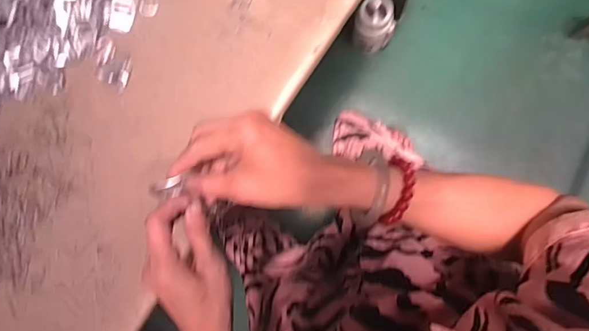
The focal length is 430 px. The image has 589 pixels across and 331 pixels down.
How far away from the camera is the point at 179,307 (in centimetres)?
34.2

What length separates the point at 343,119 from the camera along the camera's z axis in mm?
818

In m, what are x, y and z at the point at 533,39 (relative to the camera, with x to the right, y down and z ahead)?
(0.699, -0.369, 1.232)

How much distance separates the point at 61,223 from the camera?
532 millimetres

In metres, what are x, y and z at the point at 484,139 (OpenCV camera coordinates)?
(0.559, -0.078, 1.256)

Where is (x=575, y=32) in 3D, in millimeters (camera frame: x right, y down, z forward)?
(797, -379, 1193)

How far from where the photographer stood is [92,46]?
1.751 ft

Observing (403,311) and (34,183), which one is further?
(34,183)

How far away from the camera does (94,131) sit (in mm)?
533

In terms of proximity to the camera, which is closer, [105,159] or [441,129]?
[105,159]

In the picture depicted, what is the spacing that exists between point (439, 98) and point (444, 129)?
94 mm

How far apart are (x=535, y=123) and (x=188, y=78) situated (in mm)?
1100

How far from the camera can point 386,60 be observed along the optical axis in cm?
126.1

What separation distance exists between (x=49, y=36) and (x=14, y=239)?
250 mm

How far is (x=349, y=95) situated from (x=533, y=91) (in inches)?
21.29

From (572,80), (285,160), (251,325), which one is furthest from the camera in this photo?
(572,80)

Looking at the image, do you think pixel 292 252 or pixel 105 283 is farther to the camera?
pixel 292 252

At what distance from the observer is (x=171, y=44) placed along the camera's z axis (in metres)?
0.537

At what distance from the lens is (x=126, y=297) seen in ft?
1.659

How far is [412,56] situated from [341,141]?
0.604 m

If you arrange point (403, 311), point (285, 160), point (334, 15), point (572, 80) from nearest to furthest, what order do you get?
point (285, 160)
point (403, 311)
point (334, 15)
point (572, 80)

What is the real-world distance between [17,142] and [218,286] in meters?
0.368

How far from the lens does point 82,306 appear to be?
516 mm
